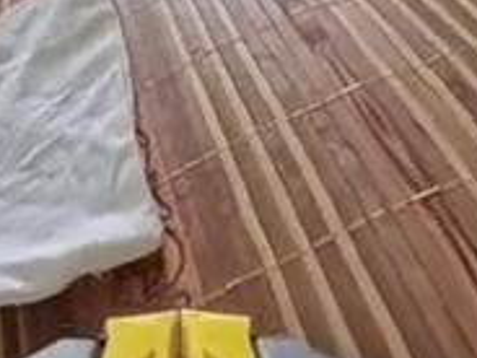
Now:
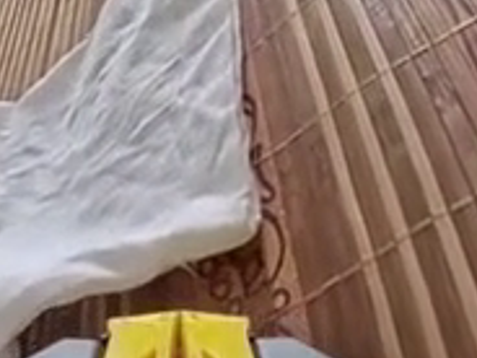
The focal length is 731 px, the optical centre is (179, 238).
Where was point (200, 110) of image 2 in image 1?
[96, 139]
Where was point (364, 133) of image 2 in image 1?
[263, 167]
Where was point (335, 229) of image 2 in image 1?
[238, 242]
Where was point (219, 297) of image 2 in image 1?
[140, 306]
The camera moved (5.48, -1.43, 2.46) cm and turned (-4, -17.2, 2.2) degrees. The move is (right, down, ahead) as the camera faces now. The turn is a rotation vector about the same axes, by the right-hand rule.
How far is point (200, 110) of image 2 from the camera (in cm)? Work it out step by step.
In image 1: (96, 139)
Lens distortion: small
Corrected for the turn = (96, 139) rotated by (4, 17.2, -2.2) degrees = (313, 84)
Shift in x = 313 − 200 = 113 px
Pixels from centre = 313 − 179 = 134 px
Depth = (focal length × move right − pixels from centre × move ahead) / shift = (731 × 5.48 − 134 × 2.46) / 113 = (4005.88 − 329.64) / 113 = 3676.24 / 113 = 32.5 cm
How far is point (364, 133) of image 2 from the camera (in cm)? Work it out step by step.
In image 1: (263, 167)
Lens distortion: small
Corrected for the turn = (263, 167) rotated by (4, 17.2, -2.2) degrees = (499, 98)
Shift in x = 499 − 364 = 135 px
Pixels from centre = 499 − 179 = 320 px
Depth = (focal length × move right − pixels from centre × move ahead) / shift = (731 × 5.48 − 320 × 2.46) / 135 = (4005.88 − 787.2) / 135 = 3218.68 / 135 = 23.8 cm
